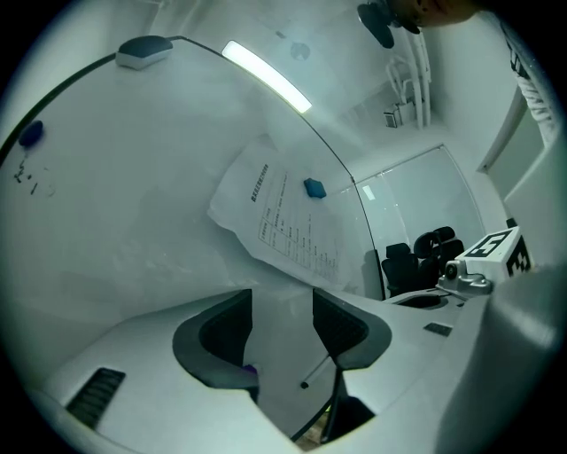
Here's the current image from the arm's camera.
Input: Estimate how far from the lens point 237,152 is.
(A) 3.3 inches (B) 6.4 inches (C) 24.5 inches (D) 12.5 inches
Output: B
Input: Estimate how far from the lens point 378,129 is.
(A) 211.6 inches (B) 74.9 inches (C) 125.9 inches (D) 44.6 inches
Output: B
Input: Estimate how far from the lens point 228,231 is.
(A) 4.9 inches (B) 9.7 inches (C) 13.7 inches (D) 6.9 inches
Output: A
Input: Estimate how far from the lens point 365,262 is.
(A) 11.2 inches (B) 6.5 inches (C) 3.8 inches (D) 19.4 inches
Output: D
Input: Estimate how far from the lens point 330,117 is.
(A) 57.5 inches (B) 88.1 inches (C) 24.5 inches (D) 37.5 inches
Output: B
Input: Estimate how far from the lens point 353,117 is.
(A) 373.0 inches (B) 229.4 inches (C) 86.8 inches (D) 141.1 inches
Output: C
